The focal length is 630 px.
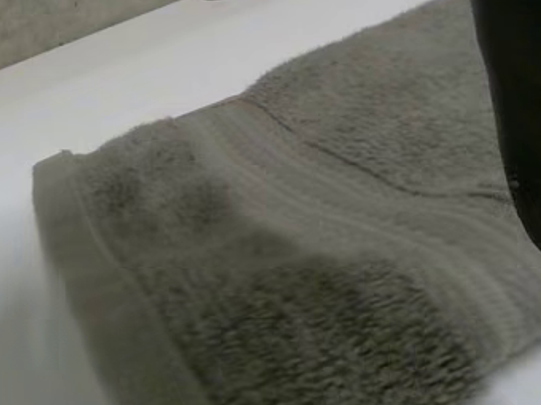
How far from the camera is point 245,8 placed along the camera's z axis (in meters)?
0.536

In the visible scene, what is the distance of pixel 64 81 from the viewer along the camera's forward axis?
1.640 feet

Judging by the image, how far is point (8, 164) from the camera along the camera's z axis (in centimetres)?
39.4

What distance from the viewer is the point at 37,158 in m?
0.390

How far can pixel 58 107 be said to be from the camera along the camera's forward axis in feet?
1.497

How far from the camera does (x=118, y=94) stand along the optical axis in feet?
1.461
